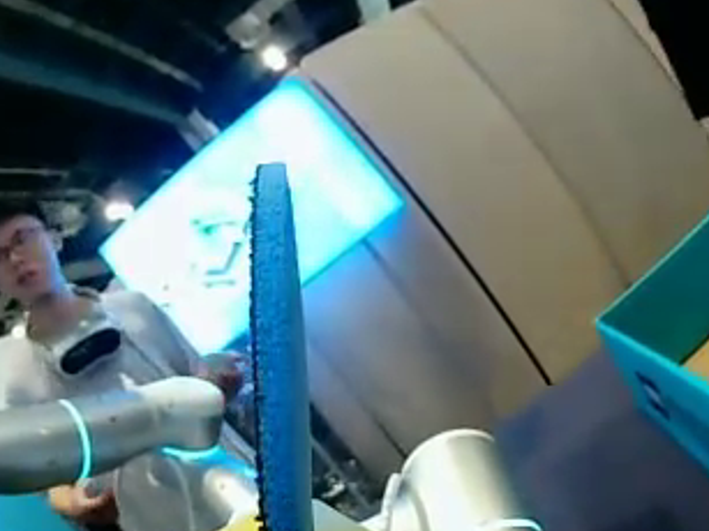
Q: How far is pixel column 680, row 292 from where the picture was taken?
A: approximately 54cm
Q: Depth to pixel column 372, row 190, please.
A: approximately 176cm
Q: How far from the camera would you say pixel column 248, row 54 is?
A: approximately 524cm
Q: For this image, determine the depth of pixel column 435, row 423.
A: approximately 204cm
